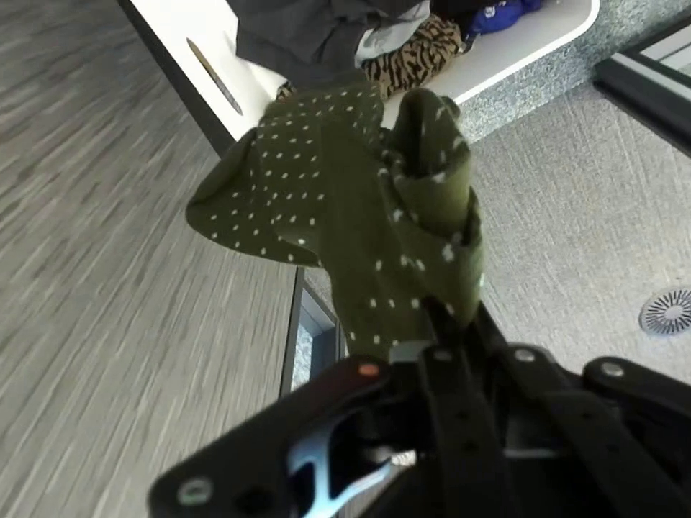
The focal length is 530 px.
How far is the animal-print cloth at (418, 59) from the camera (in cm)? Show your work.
True size ≈ 5.2 cm
Edges: (406, 42), (431, 79)
Apparent size = √((431 - 406)² + (79 - 42)²) = 45 px
Distance = focal length × true size / apparent size = 530 × 5.2 / 45 = 61.2 cm
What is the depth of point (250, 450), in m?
0.094
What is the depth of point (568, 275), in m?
1.778
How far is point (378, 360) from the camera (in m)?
0.123
